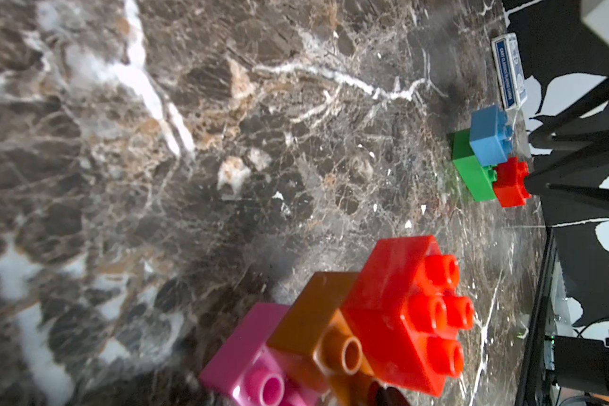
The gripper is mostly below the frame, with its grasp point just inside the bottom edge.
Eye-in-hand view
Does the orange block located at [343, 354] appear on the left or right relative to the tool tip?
Right

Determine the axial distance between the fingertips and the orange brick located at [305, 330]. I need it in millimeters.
6 mm

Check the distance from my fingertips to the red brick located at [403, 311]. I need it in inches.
1.6 in

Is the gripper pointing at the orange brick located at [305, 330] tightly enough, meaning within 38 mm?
Yes

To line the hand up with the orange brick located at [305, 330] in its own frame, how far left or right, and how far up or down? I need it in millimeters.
3 mm to the right; 21 mm up

